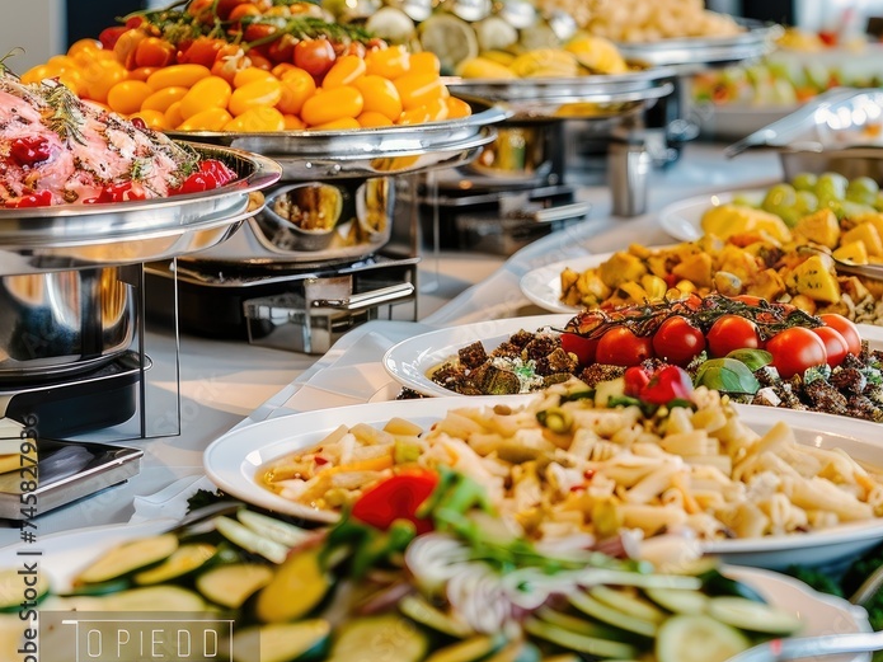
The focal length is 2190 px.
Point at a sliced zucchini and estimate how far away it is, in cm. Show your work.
Position in the image: (579, 641)
Edge pixels: (524, 624), (634, 656)
Apparent span = √((634 - 524)² + (656 - 624)²) = 115 px
Real span ≈ 5.1 cm
Distance from the camera = focal length × real span / apparent span = 2190 × 5.1 / 115 = 97.1 cm
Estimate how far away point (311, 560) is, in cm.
100.9
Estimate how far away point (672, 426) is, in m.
1.187
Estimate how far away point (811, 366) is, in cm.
136.3
